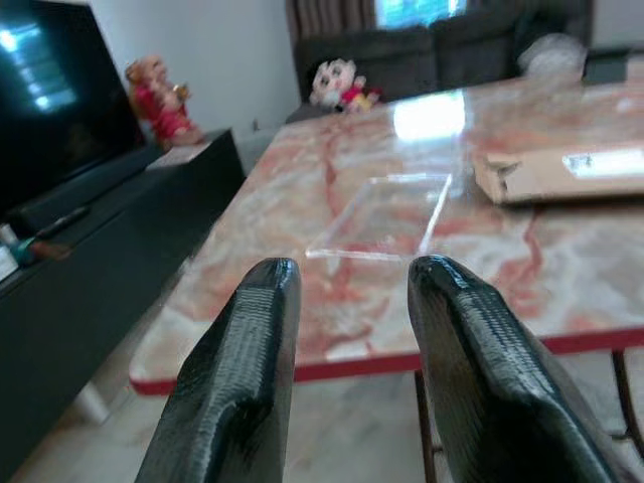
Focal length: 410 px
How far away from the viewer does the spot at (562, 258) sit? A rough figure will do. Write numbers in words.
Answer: Thirty-one centimetres.
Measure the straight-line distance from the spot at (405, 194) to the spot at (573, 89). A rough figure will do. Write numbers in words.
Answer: Fifty-five centimetres.
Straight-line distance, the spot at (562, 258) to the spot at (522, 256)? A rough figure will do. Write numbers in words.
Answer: Three centimetres.
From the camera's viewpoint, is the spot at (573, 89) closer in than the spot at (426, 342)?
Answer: Nope.
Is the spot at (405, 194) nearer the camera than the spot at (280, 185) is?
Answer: Yep.
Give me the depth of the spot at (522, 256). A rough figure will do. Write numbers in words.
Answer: Thirty-two centimetres.
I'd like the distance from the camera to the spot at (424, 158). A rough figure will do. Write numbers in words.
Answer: Fifty-eight centimetres.
